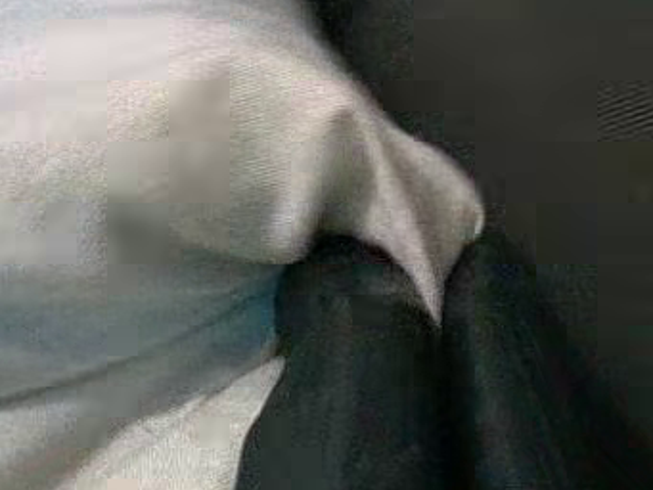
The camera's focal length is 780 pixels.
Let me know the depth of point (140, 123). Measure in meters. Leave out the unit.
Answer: 0.079
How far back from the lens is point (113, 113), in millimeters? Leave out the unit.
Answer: 79
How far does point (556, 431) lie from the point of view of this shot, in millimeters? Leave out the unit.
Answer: 61
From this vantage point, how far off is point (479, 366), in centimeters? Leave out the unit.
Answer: 6.8
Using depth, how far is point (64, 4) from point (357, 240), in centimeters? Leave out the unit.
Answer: 5.2
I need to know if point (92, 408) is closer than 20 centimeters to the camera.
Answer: Yep.
